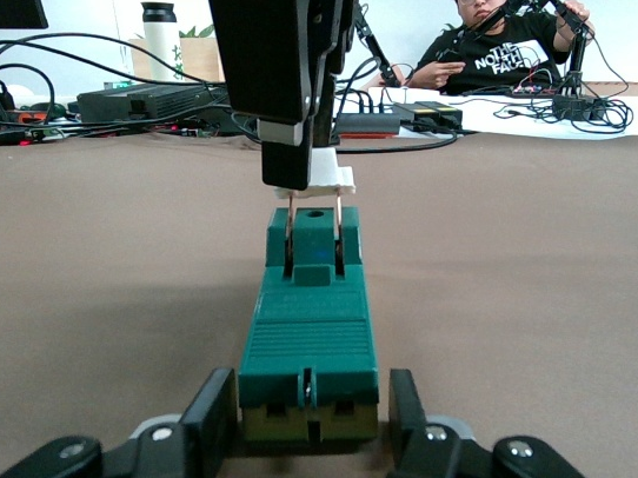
**Let's figure out how wide the load switch seen at (310, 329) is. Measure in cm.**
About 4.3 cm.

**Measure the straight-line distance from the load switch seen at (310, 329) to the raised white lever seen at (321, 171). Measure in cm.**
About 8.8 cm.

